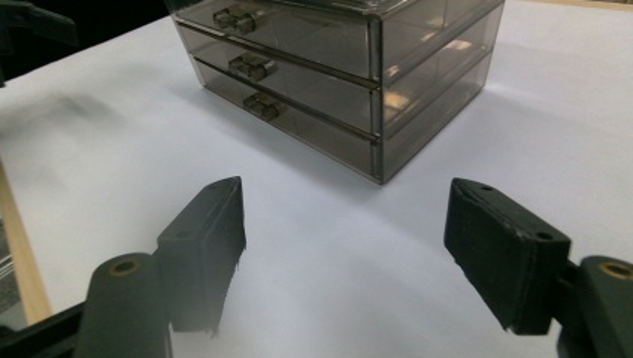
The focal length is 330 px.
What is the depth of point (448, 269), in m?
0.161
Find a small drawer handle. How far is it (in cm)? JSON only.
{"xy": [256, 67], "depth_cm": 22.7}
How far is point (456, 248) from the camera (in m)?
0.092
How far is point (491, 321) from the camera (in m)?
0.142
